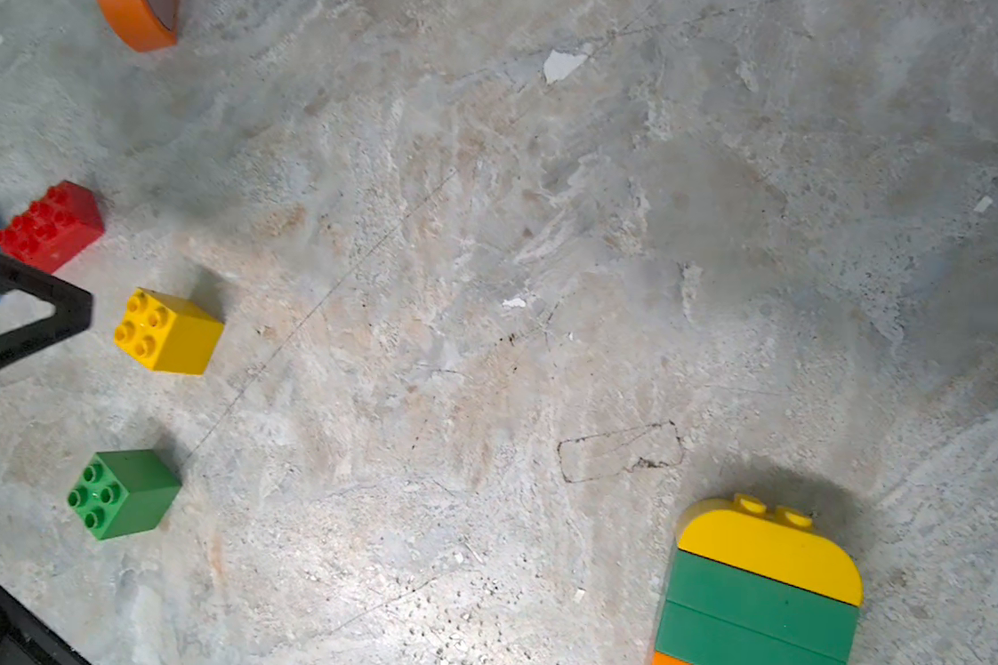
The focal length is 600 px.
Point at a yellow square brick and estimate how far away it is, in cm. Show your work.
Location: (170, 333)
Edges: (151, 369), (182, 299)
Size in pixels = sqrt((182 - 151)^2 + (369 - 299)^2) = 77 px
Physical size ≈ 3.9 cm
Depth = focal length * physical size / size in pixels = 600 * 3.9 / 77 = 30.4 cm
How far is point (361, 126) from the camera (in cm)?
33.2
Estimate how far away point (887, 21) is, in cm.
25.7
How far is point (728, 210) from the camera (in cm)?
27.1
